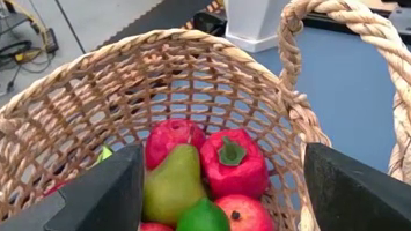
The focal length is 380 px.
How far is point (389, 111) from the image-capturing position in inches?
21.06

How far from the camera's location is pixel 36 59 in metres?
2.565

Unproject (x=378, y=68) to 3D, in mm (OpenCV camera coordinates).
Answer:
(276, -76, 608)

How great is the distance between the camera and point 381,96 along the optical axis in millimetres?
559

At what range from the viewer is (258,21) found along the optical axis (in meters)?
0.651

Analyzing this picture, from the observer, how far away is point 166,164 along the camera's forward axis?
0.404 meters

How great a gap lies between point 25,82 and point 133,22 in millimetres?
864

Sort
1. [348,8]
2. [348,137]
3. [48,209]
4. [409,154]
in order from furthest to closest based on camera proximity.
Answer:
[348,137], [348,8], [409,154], [48,209]

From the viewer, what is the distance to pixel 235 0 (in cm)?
64.0

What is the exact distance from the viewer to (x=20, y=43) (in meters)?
2.651

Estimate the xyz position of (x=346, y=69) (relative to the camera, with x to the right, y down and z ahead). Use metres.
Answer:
(0.229, -0.075, 0.617)

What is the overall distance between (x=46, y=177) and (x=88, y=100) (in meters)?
0.093

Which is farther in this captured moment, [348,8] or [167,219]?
[167,219]

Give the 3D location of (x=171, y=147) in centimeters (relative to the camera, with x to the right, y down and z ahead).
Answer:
(-3.9, 3.6, 42.7)

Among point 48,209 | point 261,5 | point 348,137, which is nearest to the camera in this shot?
point 48,209

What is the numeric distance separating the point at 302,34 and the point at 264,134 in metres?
0.372

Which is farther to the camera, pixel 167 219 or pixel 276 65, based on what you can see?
pixel 276 65

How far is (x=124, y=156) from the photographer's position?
0.094m

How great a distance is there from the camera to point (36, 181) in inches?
15.36

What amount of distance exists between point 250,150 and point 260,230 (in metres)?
0.087

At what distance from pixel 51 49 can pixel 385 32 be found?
9.010ft

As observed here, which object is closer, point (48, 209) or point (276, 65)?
point (48, 209)

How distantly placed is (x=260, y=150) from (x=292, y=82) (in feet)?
0.627
